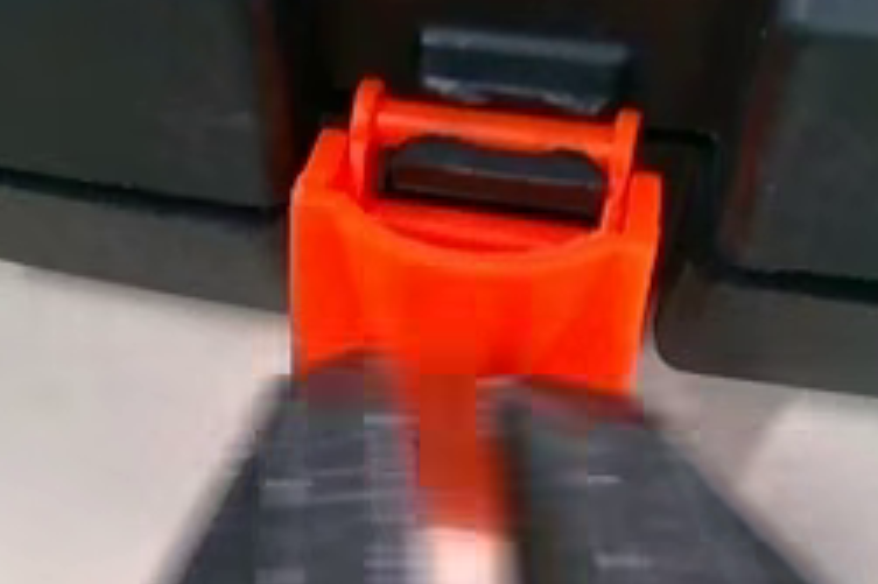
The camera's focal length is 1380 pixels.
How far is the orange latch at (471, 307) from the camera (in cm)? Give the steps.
Actual size ≈ 2.7 cm
Edge pixels: (292, 286), (643, 328)
Size in pixels = √((643 − 292)² + (328 − 286)²) = 354 px
Depth = focal length × actual size ÷ size in pixels = 1380 × 2.7 ÷ 354 = 10.5 cm
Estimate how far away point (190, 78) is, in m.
0.11
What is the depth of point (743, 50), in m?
0.10
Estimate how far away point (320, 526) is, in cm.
8.1
